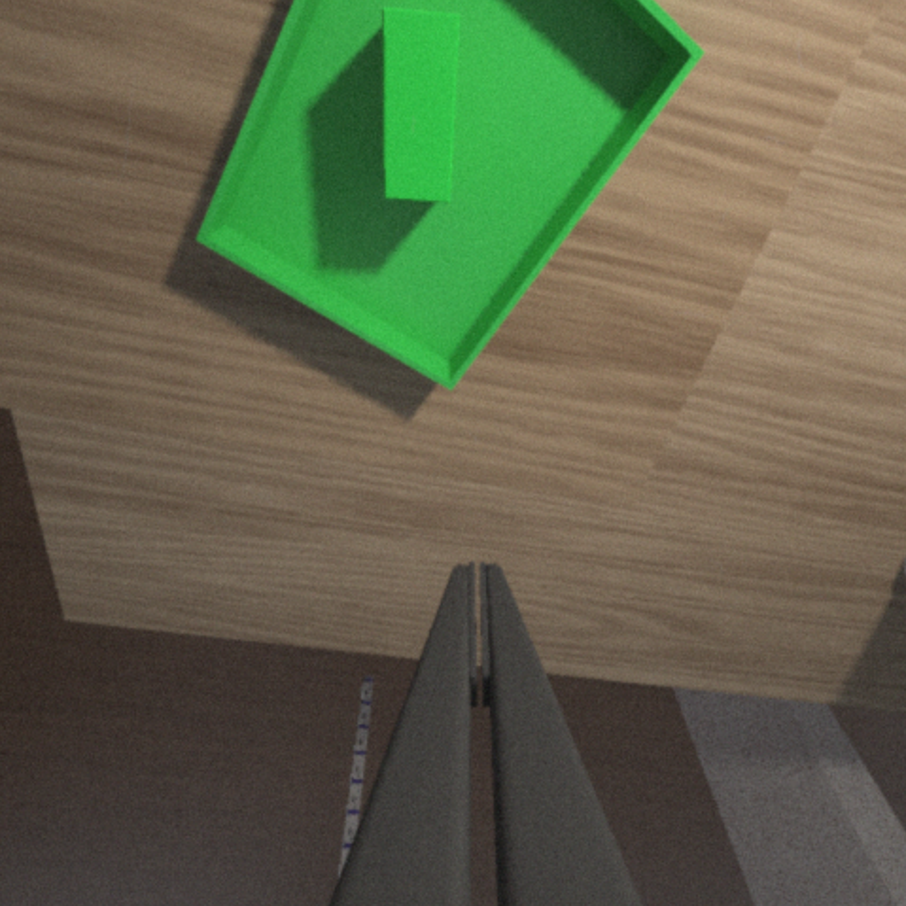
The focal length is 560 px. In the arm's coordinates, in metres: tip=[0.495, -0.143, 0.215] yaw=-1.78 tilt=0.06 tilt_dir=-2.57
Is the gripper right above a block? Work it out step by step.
Block: pixel (418, 103)
Going straight down, the gripper lands at: (452, 246)
Gap right in the picture ≈ -0.012 m
Gap up in the picture ≈ 0.069 m
Picture right, in the arm's axes = (cos(yaw), sin(yaw)) = (cos(-1.78), sin(-1.78)) = (-0.208, -0.978)
Picture up, in the arm's axes = (-sin(yaw), cos(yaw)) = (0.978, -0.208)
Move = gap right * picture right + gap up * picture up = -0.012 * (-0.208, -0.978) + 0.069 * (0.978, -0.208) = (0.070, -0.003) m
Target = tip + move = (0.495, -0.143) + (0.070, -0.003) = (0.565, -0.146) m
Distance to move = sqrt(0.070^2 + (-0.003)^2) = 0.070 m
Lined up (within 0.02 m)? 0.070 >= 0.02, so no
